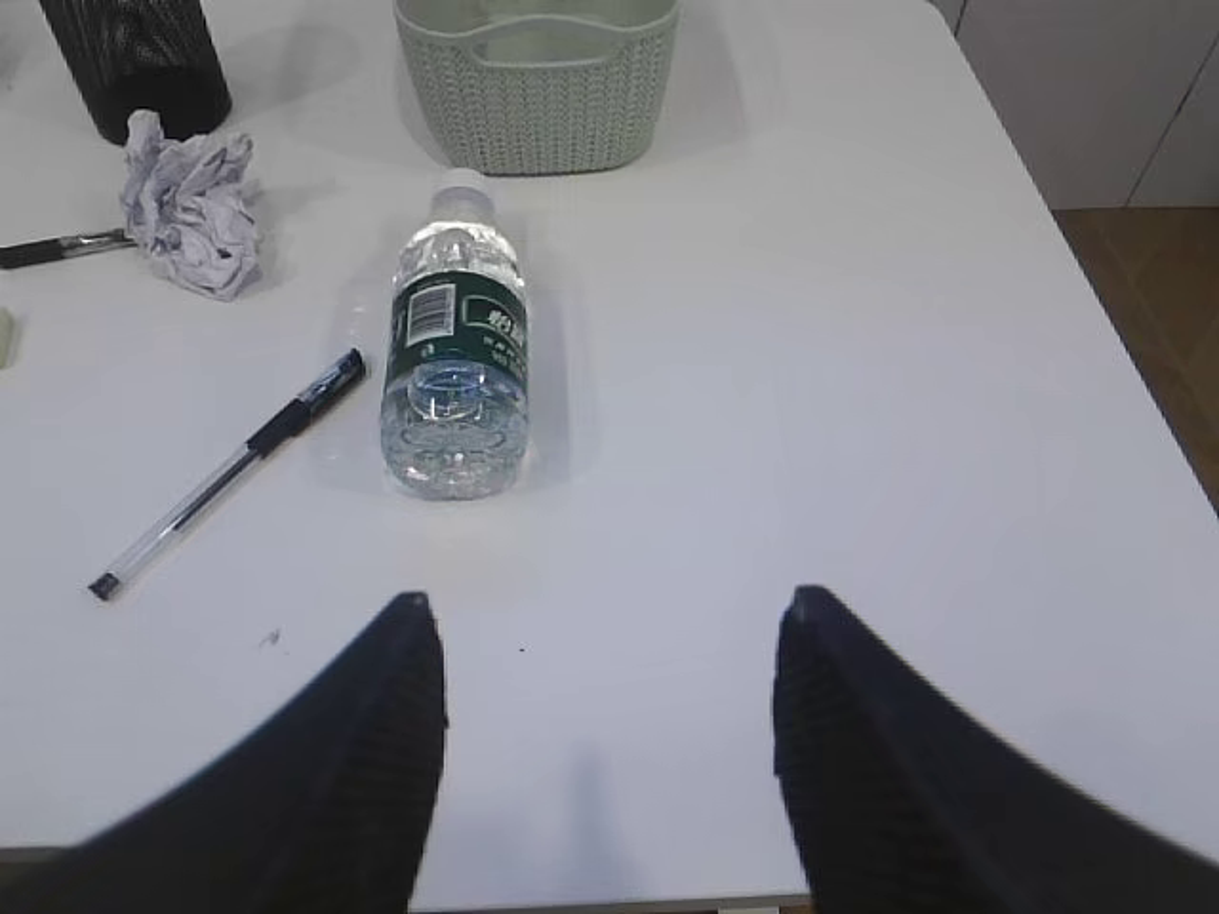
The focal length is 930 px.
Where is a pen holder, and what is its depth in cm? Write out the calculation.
Pixel: (134, 52)
Edge pixels: (76, 82), (210, 38)
Span in pixels = sqrt((210 - 76)^2 + (82 - 38)^2) = 141 px
True span: about 7.8 cm
Distance = focal length * true span / span in pixels = 930 * 7.8 / 141 = 51.4 cm
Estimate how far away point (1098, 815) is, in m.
0.071
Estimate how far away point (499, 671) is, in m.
0.356
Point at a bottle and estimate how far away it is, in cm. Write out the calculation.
Pixel: (454, 408)
Edge pixels: (391, 334), (526, 334)
Span in pixels = 526 - 391 = 135 px
True span: about 5.7 cm
Distance = focal length * true span / span in pixels = 930 * 5.7 / 135 = 39.3 cm
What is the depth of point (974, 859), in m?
0.064
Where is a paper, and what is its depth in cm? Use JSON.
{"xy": [183, 204], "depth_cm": 46.8}
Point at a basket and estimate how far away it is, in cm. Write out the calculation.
Pixel: (536, 86)
Edge pixels: (416, 87), (663, 87)
Span in pixels = 663 - 416 = 247 px
True span: about 13.4 cm
Distance = focal length * true span / span in pixels = 930 * 13.4 / 247 = 50.5 cm
